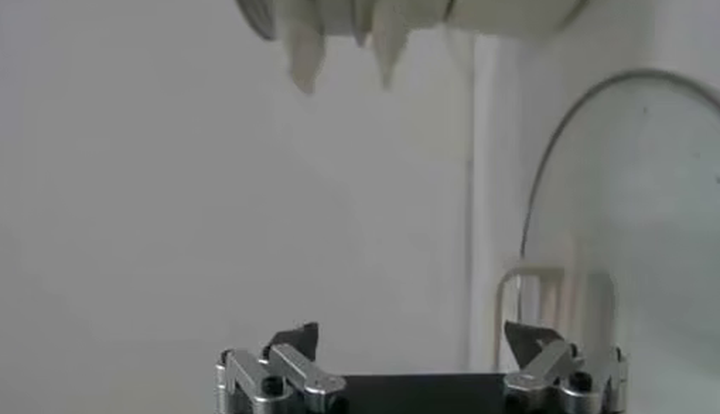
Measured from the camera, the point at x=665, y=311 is 206 millimetres away.
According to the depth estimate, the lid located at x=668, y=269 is 206 millimetres from the camera.
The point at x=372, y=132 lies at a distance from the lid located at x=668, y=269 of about 475 millimetres.
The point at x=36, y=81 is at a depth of 653 millimetres.
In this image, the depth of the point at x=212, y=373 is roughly 645 millimetres.
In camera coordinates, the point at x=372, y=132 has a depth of 644 millimetres.
